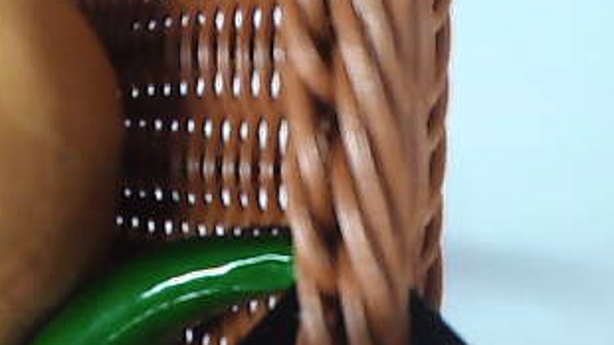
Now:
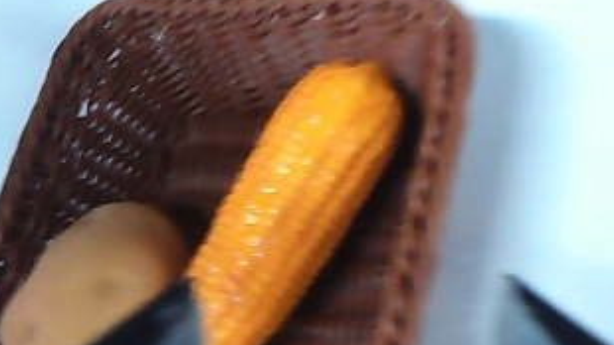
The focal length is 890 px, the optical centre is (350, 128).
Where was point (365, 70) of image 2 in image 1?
hidden
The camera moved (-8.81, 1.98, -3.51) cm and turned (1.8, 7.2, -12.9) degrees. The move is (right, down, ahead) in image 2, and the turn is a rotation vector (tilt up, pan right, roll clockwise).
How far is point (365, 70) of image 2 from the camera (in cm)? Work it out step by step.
In image 1: hidden, so can't triangulate
Depth ~ 32.6 cm
